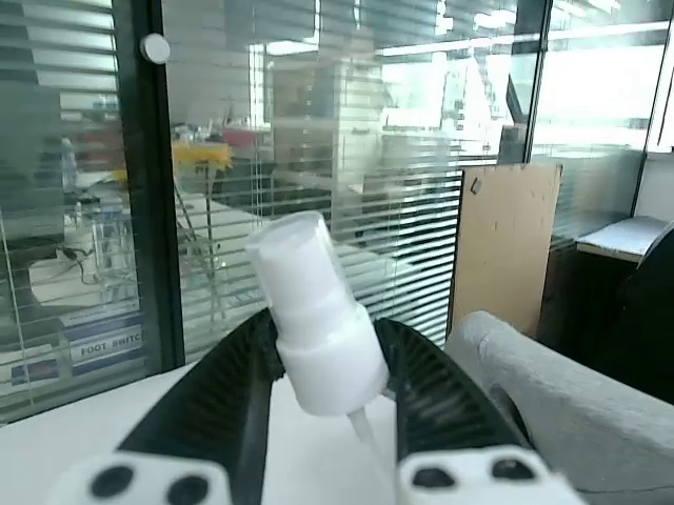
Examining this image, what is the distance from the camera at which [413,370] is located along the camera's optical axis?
4.07 inches

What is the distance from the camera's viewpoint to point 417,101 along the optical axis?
3.253 feet

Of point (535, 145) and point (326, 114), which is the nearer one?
point (326, 114)

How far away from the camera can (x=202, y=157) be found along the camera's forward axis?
2.311 feet

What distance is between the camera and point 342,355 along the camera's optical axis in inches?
4.60

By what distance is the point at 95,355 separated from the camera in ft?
2.171

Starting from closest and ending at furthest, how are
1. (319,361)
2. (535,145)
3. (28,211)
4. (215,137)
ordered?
(319,361) → (28,211) → (215,137) → (535,145)

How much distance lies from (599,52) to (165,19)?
1.377 meters

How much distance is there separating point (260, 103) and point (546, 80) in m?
0.917

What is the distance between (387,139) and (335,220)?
201 mm

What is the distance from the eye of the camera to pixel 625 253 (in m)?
1.602

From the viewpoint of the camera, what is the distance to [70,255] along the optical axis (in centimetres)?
60.9

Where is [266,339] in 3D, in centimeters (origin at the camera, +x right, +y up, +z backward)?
(-2.0, -2.2, -11.9)

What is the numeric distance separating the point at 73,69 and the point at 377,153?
21.30 inches

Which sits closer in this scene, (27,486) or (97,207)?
(27,486)

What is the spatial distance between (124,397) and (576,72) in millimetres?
1450

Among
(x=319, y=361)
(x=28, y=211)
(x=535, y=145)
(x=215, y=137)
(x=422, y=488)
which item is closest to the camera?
(x=422, y=488)

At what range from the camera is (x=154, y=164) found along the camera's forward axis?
2.129 ft

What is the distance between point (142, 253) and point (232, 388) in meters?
0.627

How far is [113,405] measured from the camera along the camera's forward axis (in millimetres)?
572

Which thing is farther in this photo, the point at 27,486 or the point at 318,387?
the point at 27,486

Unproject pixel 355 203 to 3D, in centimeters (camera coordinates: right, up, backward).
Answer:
(1.6, 9.7, -93.4)

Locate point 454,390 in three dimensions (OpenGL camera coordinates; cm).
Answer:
(2.2, -2.8, -9.6)
